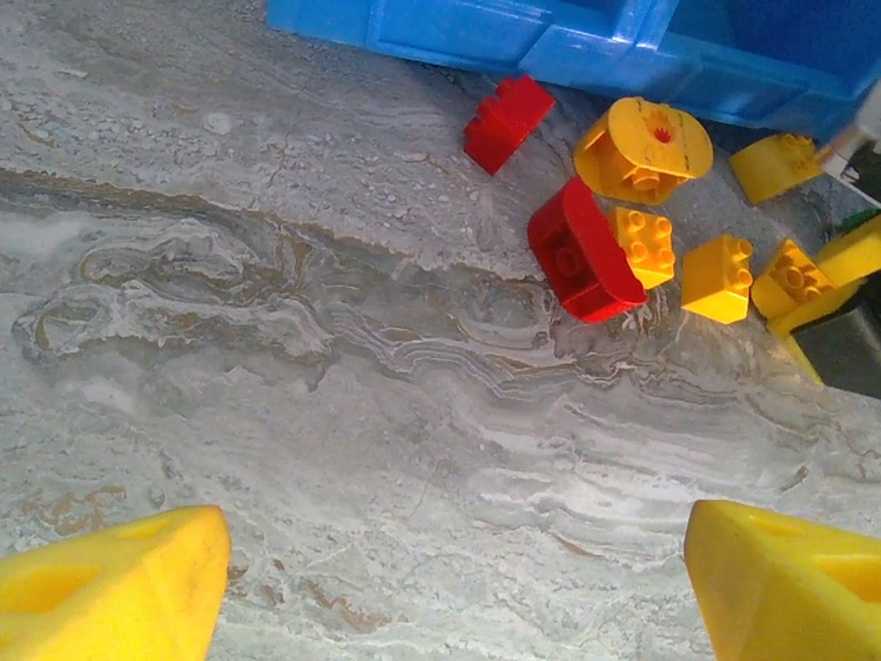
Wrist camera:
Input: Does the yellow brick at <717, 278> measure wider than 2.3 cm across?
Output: Yep
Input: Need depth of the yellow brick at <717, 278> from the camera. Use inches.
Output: Approx. 10.3 in
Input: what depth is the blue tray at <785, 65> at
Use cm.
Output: Approx. 27.2 cm
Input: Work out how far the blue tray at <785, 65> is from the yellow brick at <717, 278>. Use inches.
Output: Approx. 4.6 in
